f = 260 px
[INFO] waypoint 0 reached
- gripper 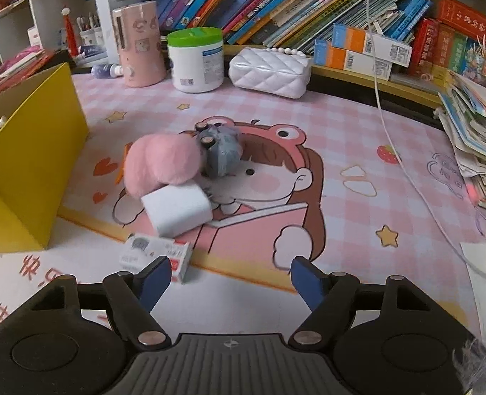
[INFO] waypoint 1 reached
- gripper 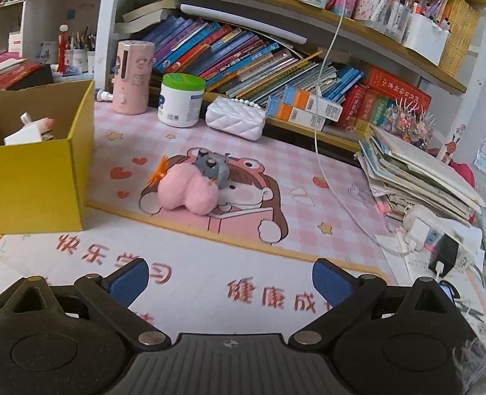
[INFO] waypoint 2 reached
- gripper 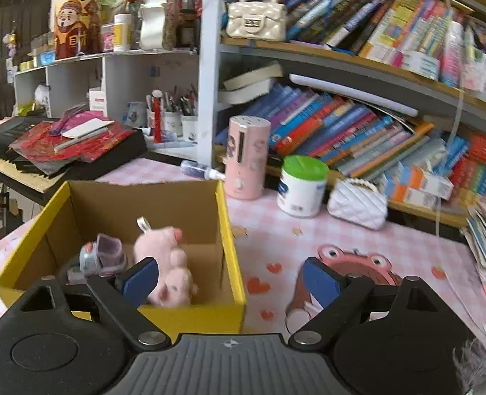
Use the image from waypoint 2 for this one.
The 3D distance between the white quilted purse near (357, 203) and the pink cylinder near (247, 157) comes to 0.236 m.
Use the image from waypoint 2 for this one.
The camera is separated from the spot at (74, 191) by 0.335 m.
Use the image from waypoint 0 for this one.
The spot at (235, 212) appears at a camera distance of 0.243 m.
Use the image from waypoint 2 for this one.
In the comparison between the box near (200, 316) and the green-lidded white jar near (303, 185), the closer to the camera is the box.
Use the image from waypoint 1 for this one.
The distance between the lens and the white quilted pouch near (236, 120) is 0.525 m.
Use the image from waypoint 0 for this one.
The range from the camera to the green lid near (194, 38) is 0.343 m.
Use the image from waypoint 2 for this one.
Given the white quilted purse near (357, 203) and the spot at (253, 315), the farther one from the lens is the white quilted purse near (357, 203).
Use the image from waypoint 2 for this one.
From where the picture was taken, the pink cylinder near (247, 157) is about 0.509 m away.
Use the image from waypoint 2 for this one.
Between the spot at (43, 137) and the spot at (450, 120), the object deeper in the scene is the spot at (43, 137).
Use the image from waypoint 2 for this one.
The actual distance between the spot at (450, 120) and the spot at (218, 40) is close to 0.618 m.
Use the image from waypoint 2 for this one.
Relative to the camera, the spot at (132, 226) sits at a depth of 0.381 m.
